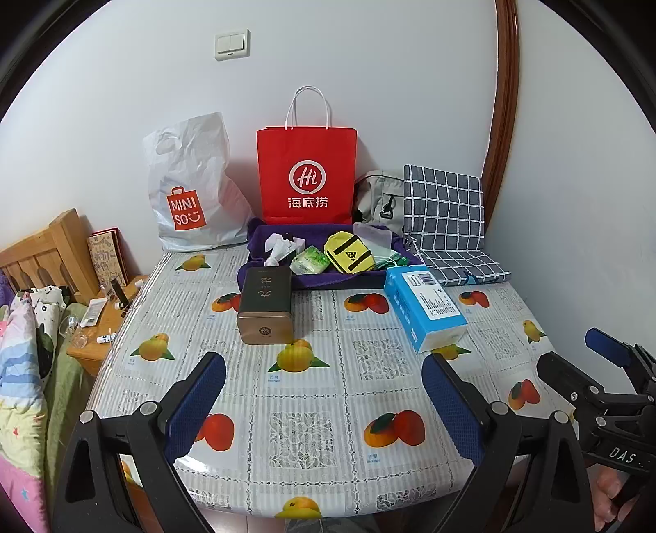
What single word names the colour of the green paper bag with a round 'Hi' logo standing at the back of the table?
Red

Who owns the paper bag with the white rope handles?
Can't tell from the photo

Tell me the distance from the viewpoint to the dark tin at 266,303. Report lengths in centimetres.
Around 36.1 centimeters

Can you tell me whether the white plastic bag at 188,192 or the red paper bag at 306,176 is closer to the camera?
The white plastic bag

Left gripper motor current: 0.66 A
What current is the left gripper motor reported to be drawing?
0.66 A

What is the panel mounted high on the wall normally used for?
Switching lights on and off

